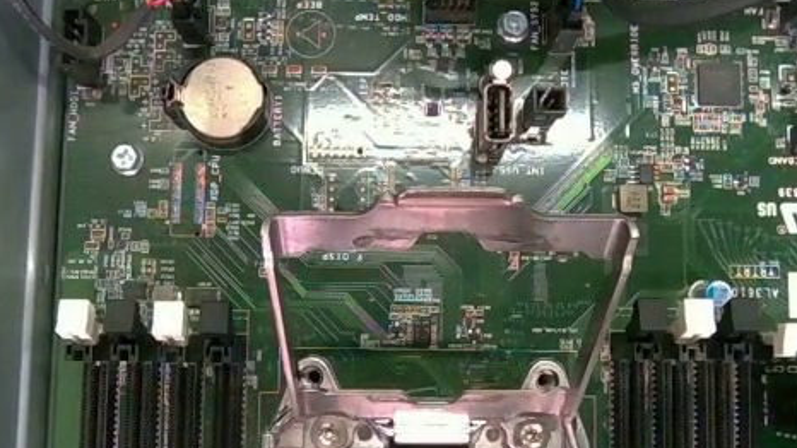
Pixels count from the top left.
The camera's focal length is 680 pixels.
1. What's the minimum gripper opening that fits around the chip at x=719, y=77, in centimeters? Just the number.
1.1
